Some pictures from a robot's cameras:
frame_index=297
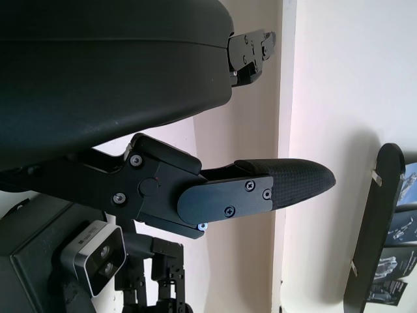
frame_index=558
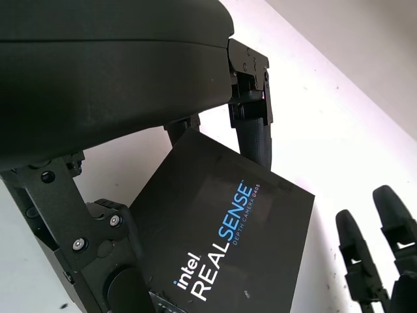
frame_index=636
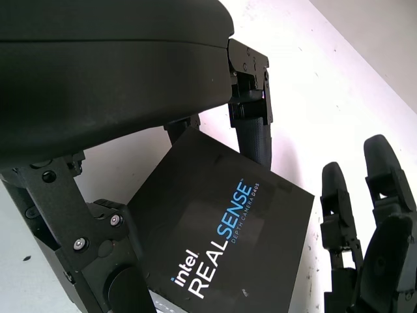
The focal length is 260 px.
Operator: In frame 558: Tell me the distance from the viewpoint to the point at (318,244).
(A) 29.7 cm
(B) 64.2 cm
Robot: (A) 29.7 cm
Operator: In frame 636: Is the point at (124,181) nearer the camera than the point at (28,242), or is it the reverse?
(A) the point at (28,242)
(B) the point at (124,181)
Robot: (A) the point at (28,242)
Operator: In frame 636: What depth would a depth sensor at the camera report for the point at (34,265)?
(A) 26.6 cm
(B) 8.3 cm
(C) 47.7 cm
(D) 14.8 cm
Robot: (D) 14.8 cm
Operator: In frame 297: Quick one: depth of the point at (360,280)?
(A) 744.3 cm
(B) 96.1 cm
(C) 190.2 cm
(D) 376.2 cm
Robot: (B) 96.1 cm
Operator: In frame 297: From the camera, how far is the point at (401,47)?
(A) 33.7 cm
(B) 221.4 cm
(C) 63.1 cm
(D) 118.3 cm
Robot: (C) 63.1 cm
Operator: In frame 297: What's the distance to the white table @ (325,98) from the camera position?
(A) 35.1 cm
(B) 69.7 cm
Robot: (B) 69.7 cm
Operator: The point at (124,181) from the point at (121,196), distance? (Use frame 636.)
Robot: 1.2 cm
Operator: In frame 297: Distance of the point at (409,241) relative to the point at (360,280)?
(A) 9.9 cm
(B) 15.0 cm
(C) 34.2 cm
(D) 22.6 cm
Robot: (D) 22.6 cm
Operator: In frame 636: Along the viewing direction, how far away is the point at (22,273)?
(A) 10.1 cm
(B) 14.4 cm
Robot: (B) 14.4 cm
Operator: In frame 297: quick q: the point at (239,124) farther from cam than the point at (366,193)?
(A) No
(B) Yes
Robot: (A) No
